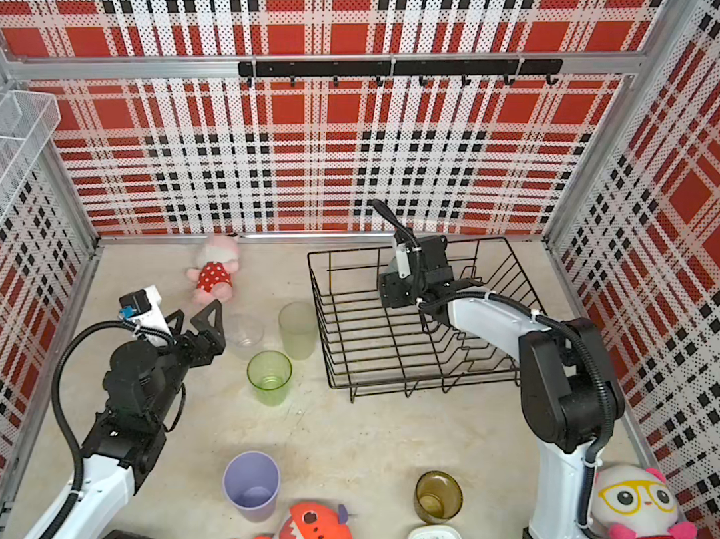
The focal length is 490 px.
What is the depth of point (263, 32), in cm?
88.4
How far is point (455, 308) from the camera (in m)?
0.72
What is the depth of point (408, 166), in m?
1.15
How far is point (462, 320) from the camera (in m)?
0.71
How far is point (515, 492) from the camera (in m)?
0.85
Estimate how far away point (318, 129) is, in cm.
105.2
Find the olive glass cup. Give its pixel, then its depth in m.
(437, 498), 0.834 m
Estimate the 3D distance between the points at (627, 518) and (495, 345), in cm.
38.6
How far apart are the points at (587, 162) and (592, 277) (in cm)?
26.0
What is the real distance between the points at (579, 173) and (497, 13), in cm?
43.9
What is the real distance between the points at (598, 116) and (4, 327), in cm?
127.2
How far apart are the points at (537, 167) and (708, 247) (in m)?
0.40
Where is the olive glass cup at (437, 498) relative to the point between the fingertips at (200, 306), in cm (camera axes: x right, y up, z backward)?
39.6, -33.0, -5.1
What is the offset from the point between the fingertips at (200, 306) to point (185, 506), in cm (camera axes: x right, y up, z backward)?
-3.5, -34.3, -4.9
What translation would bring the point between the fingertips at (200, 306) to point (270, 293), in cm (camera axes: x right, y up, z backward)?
9.2, 1.5, -34.7
